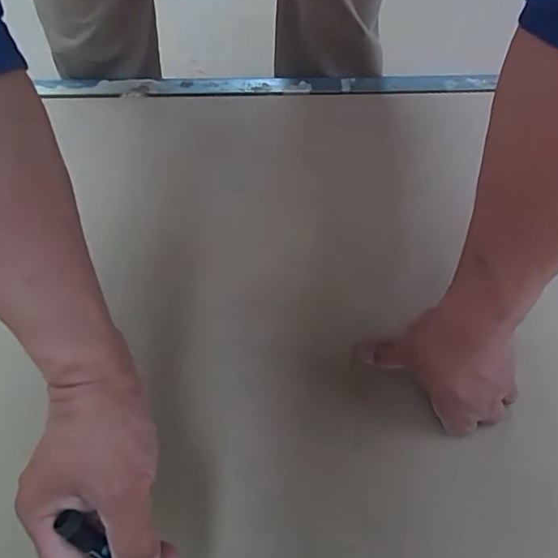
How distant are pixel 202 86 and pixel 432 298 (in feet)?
1.484

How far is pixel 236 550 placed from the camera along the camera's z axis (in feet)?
1.308

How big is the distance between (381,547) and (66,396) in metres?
0.292

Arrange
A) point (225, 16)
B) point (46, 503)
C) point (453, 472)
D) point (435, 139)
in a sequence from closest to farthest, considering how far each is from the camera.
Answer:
1. point (46, 503)
2. point (453, 472)
3. point (435, 139)
4. point (225, 16)

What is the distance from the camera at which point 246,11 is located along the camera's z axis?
5.065 ft

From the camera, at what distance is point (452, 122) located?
59.2 cm

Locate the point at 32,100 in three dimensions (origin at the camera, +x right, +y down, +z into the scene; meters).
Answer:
(-0.144, -0.104, 0.282)

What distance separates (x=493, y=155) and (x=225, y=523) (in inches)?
13.90

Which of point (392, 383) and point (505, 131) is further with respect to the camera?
point (392, 383)

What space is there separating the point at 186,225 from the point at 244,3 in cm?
125.2

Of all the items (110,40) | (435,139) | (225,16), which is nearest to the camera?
(435,139)

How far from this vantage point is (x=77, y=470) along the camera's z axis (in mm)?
267

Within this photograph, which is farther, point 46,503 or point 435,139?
point 435,139

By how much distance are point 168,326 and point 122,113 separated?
0.363 m

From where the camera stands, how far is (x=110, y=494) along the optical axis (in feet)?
0.861

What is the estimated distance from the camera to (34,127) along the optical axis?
28.1 centimetres

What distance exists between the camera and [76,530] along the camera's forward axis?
0.873 ft

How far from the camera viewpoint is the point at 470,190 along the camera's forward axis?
1.834 feet

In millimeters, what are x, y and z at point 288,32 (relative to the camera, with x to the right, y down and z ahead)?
(13, -357, 711)

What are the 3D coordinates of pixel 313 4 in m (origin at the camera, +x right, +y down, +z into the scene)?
(0.045, -0.356, 0.640)

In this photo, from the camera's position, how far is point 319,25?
649mm

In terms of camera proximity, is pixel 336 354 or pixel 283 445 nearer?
pixel 283 445

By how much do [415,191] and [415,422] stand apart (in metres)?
0.284
